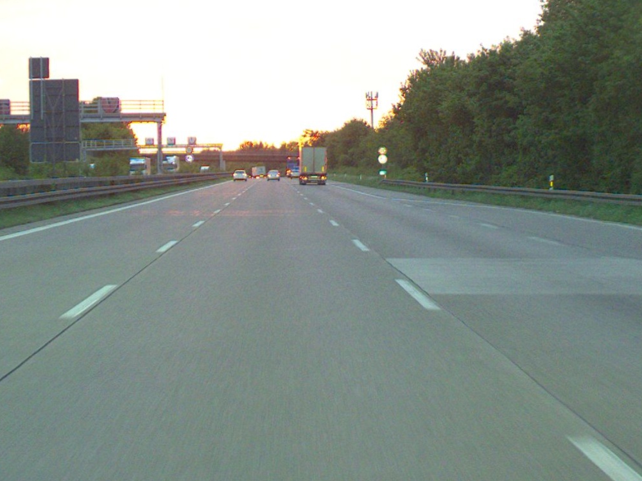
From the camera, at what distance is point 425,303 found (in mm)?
23858

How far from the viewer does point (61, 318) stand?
20.9m

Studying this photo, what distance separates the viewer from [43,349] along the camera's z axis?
17435 millimetres

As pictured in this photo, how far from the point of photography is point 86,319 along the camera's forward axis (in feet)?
68.6
